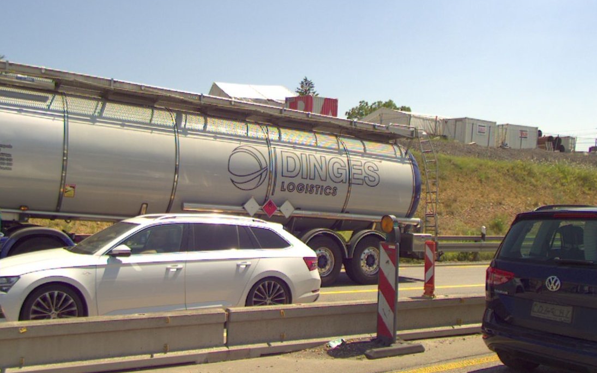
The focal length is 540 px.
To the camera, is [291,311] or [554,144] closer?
[291,311]

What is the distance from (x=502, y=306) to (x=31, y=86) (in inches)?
318

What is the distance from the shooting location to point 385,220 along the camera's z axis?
43.4 feet

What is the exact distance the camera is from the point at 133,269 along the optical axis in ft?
20.9

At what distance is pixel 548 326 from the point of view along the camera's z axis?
3914 mm

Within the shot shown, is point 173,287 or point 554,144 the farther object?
point 554,144

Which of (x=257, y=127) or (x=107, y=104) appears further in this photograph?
(x=257, y=127)

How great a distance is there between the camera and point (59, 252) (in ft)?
20.9

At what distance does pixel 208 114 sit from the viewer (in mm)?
10732

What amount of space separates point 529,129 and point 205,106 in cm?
5709

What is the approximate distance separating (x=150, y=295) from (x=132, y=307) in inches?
10.8

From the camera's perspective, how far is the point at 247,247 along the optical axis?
7284 millimetres

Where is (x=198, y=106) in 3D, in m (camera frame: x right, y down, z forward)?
(-2.13, -1.63, 11.28)

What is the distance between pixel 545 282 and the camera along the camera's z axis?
4.01 meters

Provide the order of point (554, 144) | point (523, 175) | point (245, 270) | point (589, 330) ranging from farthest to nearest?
point (554, 144)
point (523, 175)
point (245, 270)
point (589, 330)

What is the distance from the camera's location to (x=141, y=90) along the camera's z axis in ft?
33.1

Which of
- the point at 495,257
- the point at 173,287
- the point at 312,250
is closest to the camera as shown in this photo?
the point at 495,257

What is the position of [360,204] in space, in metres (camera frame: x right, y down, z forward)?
(1.37, 0.39, 12.46)

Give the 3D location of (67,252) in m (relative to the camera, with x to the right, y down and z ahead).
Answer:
(-2.88, 0.78, 6.37)

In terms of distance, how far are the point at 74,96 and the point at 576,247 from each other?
7.99 m

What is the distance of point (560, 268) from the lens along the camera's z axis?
13.0 feet

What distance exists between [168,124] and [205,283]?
4101mm

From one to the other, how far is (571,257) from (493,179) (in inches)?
1177
